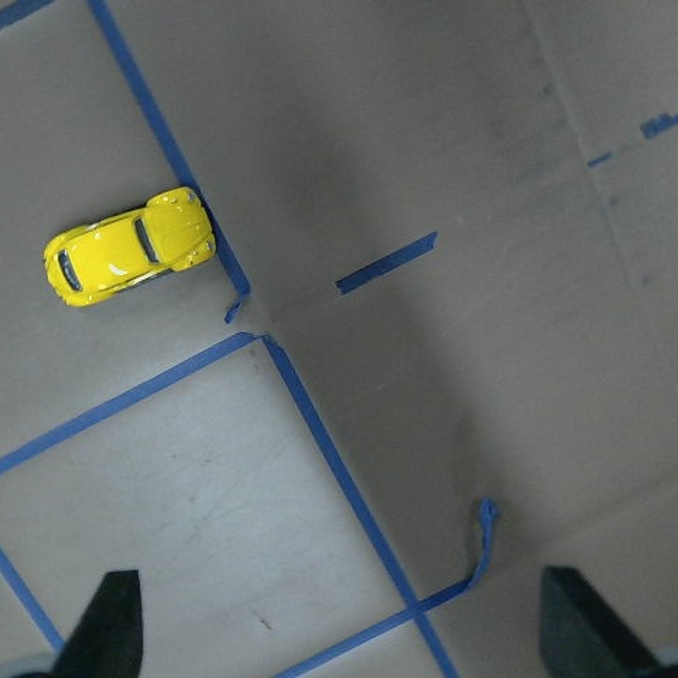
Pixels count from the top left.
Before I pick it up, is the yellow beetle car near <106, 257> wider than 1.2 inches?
yes

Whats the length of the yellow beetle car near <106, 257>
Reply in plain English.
It's 4.2 inches long.

